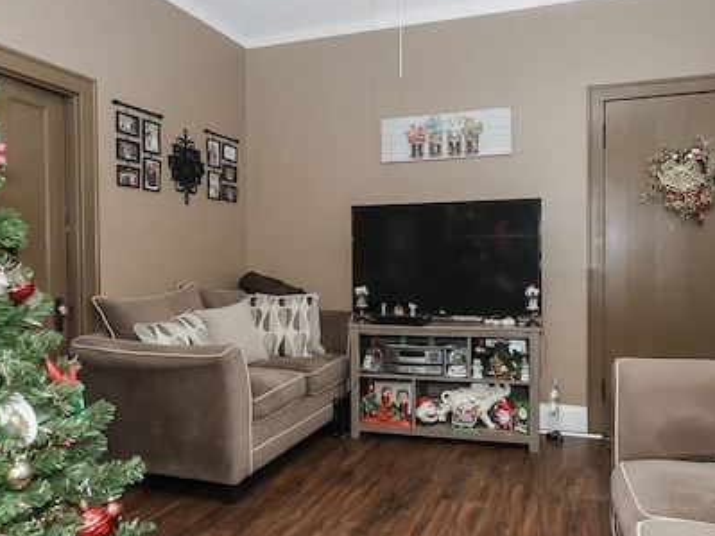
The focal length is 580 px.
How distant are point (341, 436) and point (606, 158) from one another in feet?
7.84

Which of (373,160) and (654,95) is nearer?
(654,95)

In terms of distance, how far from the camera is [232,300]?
365 cm

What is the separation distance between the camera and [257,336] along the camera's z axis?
3446mm

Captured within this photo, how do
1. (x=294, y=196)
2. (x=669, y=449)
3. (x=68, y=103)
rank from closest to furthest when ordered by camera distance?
(x=669, y=449) → (x=68, y=103) → (x=294, y=196)

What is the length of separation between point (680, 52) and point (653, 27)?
0.22 meters

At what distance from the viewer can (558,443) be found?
11.2 feet

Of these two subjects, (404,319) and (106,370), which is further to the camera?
(404,319)

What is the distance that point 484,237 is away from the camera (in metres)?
3.55

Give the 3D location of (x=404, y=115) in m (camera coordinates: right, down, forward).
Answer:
(0.32, -1.04, 3.96)

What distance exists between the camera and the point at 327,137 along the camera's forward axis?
419 centimetres

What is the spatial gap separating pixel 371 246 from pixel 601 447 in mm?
1876

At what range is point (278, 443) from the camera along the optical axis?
288cm

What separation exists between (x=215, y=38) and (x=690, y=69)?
10.0 feet

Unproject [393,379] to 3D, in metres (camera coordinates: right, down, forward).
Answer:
(0.23, 0.70, 3.57)

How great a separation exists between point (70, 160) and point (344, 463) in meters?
2.14

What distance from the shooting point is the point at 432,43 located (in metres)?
3.88

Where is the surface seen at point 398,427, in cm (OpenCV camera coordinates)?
(26, 98, 350)

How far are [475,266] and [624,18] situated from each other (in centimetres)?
174

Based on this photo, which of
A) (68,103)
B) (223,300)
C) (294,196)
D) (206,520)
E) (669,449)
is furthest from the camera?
(294,196)

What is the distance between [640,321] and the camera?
347 centimetres

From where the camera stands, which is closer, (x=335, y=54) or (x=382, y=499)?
(x=382, y=499)

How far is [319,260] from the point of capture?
4.19 metres
